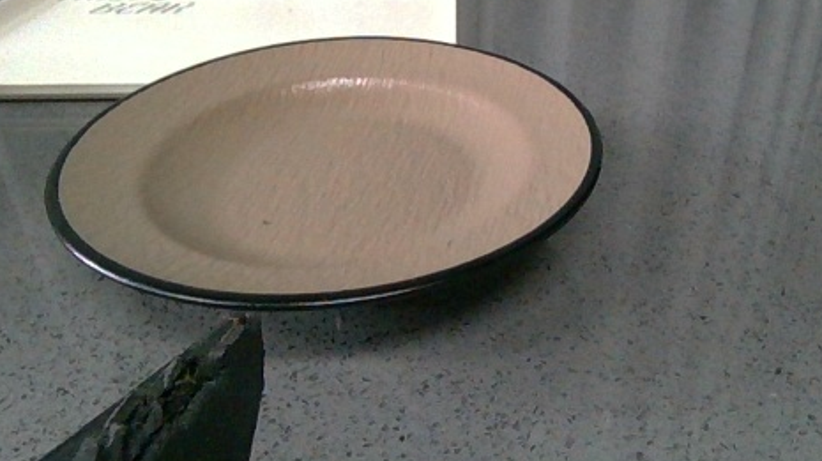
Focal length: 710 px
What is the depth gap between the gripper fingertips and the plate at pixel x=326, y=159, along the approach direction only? 22 cm.
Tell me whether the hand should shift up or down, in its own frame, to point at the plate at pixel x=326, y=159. Down.
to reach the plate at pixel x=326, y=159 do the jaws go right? Nope.
